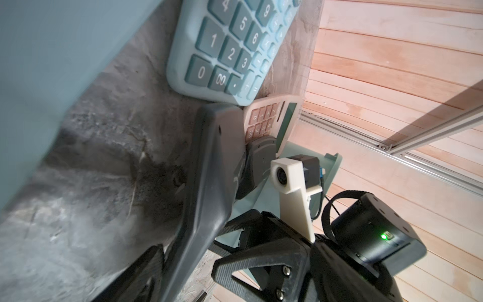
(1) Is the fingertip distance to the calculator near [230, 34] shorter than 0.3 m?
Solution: yes
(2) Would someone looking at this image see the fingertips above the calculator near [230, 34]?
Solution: no
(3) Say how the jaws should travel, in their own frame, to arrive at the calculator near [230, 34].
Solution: left by 0.004 m, up by 0.103 m, forward by 0.058 m
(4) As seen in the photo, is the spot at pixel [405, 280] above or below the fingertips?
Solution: below
